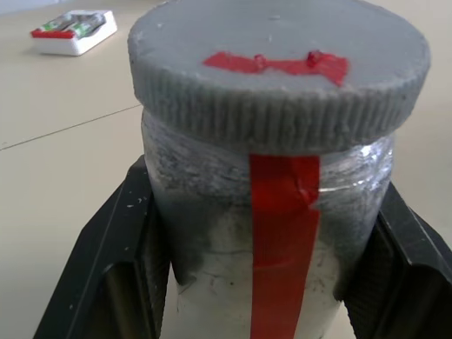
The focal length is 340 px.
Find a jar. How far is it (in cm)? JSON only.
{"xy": [315, 156], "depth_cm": 5.2}
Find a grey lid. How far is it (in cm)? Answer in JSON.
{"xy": [295, 29], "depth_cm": 6.1}
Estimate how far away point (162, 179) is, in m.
0.06
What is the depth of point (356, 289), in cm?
6.9
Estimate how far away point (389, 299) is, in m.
0.06
